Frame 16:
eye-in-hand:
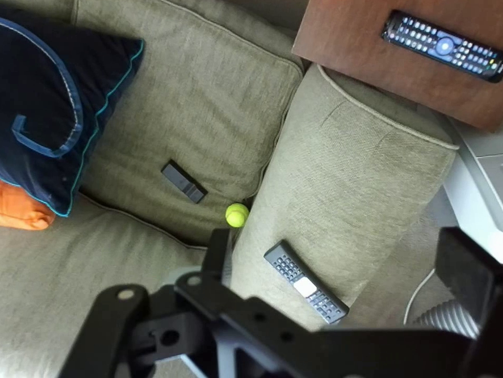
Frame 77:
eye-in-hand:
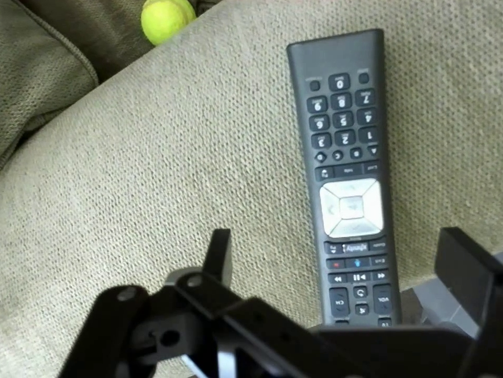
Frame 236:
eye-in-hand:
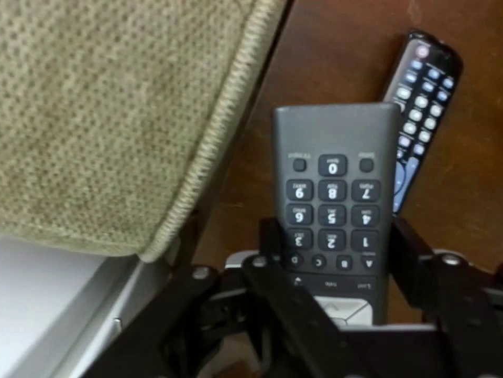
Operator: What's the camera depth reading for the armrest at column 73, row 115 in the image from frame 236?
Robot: 136 millimetres
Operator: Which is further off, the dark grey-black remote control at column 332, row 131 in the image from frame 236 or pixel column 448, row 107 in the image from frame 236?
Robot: Pixel column 448, row 107 in the image from frame 236
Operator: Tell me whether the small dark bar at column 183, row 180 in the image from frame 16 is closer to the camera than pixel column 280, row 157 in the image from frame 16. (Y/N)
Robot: N
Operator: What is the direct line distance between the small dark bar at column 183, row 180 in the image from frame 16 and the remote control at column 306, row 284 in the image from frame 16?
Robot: 416 millimetres
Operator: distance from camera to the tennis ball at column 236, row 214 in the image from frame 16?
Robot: 967 millimetres
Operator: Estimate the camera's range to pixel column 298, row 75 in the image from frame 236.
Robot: 267 millimetres
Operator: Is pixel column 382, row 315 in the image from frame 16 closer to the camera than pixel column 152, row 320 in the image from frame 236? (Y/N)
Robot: N
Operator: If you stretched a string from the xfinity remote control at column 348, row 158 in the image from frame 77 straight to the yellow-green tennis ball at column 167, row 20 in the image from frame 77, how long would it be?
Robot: 291 millimetres
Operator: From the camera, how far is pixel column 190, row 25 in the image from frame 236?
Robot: 136 millimetres
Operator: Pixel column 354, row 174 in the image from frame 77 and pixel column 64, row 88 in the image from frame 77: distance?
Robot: 304 millimetres
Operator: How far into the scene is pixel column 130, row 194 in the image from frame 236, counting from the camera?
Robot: 153 millimetres
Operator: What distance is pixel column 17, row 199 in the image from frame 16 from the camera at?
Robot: 814 millimetres
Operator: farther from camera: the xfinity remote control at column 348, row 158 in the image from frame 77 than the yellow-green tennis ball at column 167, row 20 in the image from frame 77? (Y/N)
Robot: N
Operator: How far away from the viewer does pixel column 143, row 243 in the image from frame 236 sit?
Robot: 173 millimetres
